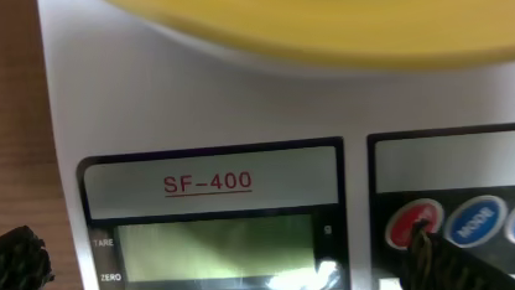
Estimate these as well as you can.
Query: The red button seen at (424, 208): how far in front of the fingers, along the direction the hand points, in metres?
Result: Still 0.008 m.
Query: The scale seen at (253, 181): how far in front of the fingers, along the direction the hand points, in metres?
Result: Still 0.013 m.
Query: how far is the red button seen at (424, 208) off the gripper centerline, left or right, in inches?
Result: Roughly 1.9 in right.
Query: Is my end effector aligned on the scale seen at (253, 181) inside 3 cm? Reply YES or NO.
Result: YES
